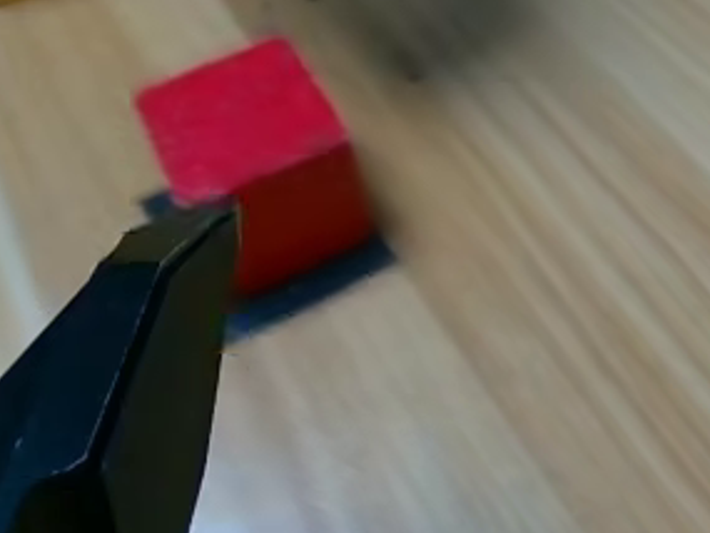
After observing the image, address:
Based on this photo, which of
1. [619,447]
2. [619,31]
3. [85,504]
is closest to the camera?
[85,504]

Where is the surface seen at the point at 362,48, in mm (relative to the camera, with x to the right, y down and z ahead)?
(2, -62, 274)

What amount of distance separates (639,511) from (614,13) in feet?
0.47

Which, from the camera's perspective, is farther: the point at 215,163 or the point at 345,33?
the point at 345,33

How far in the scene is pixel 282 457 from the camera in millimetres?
209

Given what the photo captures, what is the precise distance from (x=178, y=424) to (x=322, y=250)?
0.13 meters

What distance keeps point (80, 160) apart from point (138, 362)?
181mm

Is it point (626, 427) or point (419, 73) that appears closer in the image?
point (626, 427)

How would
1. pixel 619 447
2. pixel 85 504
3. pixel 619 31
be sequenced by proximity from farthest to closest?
1. pixel 619 31
2. pixel 619 447
3. pixel 85 504

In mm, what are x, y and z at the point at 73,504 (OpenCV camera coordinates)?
(-23, 19, 84)

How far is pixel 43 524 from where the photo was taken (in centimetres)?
8.2

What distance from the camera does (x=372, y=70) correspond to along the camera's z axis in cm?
26.9

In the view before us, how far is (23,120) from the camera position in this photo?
27.4 cm

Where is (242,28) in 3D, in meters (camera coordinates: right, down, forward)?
(-0.032, -0.069, 0.285)

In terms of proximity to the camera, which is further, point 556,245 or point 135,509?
point 556,245

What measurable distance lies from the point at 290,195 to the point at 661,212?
8.9cm

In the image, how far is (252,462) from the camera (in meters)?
0.21

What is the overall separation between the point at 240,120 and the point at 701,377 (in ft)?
0.37

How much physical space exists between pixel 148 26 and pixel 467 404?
0.505 ft

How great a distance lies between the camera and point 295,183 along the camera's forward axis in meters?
0.21

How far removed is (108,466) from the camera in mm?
85

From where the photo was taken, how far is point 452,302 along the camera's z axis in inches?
8.83

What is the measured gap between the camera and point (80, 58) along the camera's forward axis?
0.29 m
